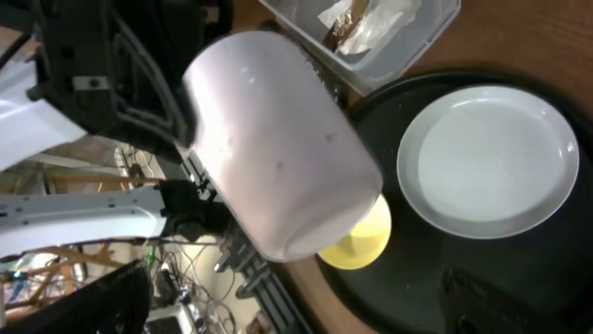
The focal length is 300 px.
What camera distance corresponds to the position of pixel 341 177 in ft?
0.349

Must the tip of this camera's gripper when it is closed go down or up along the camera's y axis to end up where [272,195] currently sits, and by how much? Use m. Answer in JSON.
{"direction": "up", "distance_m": 0.024}

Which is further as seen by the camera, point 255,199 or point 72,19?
point 72,19

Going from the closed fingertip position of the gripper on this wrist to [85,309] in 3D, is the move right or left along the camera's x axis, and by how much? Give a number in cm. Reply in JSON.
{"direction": "left", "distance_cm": 4.6}

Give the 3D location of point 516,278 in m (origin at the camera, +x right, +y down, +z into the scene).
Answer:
(0.249, 0.126, 0.332)

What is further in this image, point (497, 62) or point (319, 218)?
point (497, 62)

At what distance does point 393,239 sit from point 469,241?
9.3 centimetres

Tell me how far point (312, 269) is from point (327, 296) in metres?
0.045

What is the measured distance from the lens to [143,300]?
3.53 inches

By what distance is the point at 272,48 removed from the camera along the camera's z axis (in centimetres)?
13.6

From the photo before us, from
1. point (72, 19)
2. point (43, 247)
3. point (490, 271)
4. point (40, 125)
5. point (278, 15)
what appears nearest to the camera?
point (72, 19)

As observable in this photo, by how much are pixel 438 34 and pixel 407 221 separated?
277 millimetres

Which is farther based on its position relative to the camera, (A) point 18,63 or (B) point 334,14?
(B) point 334,14

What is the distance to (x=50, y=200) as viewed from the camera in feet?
1.214

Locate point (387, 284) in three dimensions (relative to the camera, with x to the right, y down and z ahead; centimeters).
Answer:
(12.7, 16.0, 40.7)

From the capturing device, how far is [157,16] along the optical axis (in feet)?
0.484

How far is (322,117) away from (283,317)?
43.0 cm

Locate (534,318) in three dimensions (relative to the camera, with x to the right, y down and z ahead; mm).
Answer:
(49, 31, 61)

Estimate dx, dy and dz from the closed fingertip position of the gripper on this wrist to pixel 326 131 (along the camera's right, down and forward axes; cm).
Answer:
(1.3, -4.8, 2.1)

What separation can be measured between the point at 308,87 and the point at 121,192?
0.394 metres

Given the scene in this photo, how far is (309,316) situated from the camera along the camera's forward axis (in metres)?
0.459

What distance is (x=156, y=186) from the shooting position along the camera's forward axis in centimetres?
45.6

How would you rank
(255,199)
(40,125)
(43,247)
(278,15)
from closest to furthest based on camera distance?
1. (255,199)
2. (40,125)
3. (43,247)
4. (278,15)

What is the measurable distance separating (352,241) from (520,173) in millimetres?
227

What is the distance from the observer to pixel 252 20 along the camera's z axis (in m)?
0.690

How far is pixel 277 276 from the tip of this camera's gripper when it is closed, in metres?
0.419

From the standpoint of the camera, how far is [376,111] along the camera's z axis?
1.543ft
